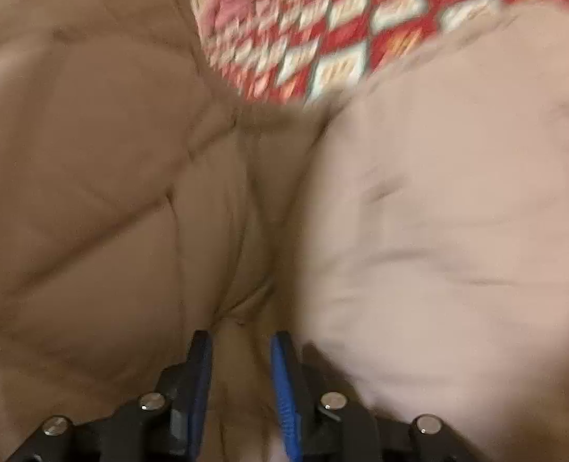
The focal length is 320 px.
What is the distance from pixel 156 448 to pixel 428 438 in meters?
0.061

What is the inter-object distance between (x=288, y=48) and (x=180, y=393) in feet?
1.783

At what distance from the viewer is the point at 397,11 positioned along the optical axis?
1.009 feet

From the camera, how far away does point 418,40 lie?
0.258 metres

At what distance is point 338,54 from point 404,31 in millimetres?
96

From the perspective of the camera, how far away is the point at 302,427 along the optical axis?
62mm

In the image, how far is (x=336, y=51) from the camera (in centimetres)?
35.8

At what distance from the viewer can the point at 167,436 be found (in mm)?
57

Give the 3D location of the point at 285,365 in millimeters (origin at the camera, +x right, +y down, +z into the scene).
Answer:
(1, 37, 83)

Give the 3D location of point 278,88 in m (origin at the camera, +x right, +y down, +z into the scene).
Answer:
(-0.002, -0.201, 0.423)

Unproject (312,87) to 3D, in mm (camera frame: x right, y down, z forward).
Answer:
(37, -171, 356)

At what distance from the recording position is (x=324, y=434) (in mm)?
61

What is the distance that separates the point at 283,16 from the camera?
2.013 feet

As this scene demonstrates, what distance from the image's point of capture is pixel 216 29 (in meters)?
1.215

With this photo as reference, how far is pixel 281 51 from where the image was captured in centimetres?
49.7

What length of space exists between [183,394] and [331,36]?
1.503 feet
